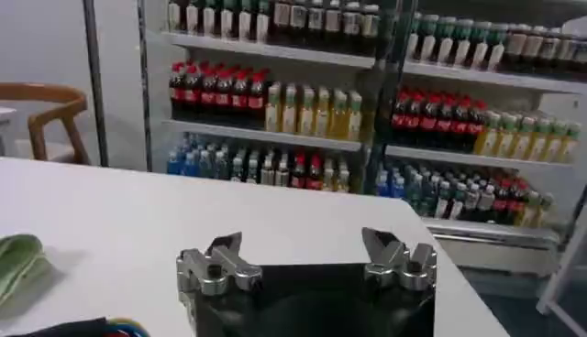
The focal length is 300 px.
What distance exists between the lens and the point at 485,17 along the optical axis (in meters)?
1.407

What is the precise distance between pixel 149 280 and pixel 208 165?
1.079m

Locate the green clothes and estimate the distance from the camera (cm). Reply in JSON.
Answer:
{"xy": [18, 260], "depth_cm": 35.0}

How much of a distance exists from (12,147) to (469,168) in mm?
1957

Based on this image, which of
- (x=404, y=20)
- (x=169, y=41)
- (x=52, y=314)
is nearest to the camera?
(x=52, y=314)

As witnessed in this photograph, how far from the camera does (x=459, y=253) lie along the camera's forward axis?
1.424 m

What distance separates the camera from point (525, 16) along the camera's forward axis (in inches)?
56.25

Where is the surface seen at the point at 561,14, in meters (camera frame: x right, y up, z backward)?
(1.245, 0.753, -1.418)

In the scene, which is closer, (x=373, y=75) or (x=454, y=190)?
(x=373, y=75)

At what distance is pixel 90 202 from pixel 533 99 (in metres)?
2.017

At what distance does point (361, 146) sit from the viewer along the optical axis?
1.347 metres

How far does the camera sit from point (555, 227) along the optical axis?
1.510m

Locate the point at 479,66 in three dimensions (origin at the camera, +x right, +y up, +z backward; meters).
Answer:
(0.779, 0.462, -1.286)

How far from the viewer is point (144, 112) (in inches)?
48.54

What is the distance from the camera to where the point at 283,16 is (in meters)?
1.227

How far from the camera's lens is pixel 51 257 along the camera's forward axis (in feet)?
1.252

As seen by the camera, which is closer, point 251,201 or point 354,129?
point 251,201

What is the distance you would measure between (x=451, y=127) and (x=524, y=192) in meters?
0.501
